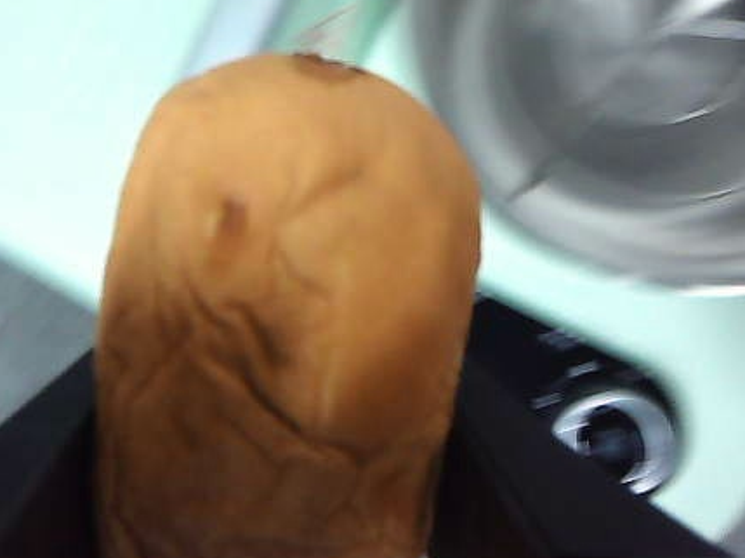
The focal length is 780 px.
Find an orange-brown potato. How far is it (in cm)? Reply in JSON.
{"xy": [297, 249], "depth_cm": 7.8}
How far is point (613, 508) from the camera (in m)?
0.073
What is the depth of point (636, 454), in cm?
25.1
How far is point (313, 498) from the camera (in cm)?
7.9
